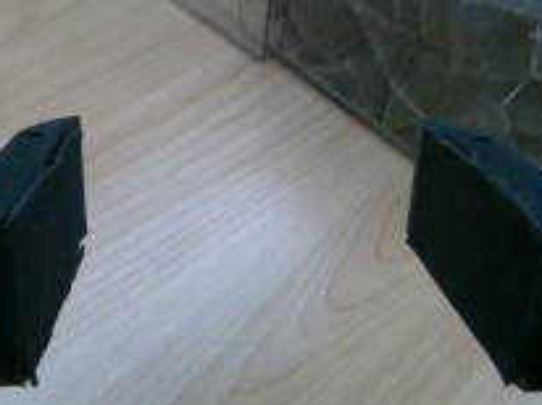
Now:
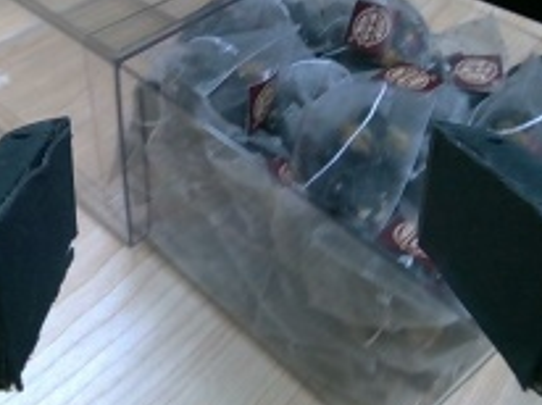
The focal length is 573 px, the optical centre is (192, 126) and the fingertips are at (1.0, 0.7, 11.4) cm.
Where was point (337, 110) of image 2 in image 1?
out of view
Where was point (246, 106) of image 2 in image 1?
out of view
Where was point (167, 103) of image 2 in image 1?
out of view
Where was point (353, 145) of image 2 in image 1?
out of view
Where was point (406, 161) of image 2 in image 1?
out of view
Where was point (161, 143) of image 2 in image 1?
out of view
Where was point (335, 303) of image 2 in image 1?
[479, 61]
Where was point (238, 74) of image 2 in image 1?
out of view
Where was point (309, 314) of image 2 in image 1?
[446, 84]
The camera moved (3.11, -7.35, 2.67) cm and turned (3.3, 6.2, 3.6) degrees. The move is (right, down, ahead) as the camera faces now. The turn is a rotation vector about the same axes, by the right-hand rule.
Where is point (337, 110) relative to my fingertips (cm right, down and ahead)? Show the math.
In image 1: out of view, so can't triangulate
Depth by eye ≈ 19.0 cm
Right of the camera = (x − centre x) × depth / focal length = (337 − 192) × 19.0 / 573 = 4.8 cm
Down from the camera = (y − centre y) × depth / focal length = (110 − 126) × 19.0 / 573 = -0.5 cm
From the fingertips = (right, down, depth) − fingertips = (4.8, -0.5, 19.0) − (1.0, 0.7, 11.4) = (3.8, -1.2, 7.6) cm
Between the fingers? no
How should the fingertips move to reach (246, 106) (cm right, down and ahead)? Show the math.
In image 1: out of view, so can't triangulate
Depth by eye ≈ 20.0 cm
Right of the camera = (x − centre x) × depth / focal length = (246 − 192) × 20.0 / 573 = 1.9 cm
Down from the camera = (y − centre y) × depth / focal length = (106 − 126) × 20.0 / 573 = -0.7 cm
From the fingertips = (right, down, depth) − fingertips = (1.9, -0.7, 20.0) − (1.0, 0.7, 11.4) = (0.9, -1.4, 8.6) cm
Between the fingers? no
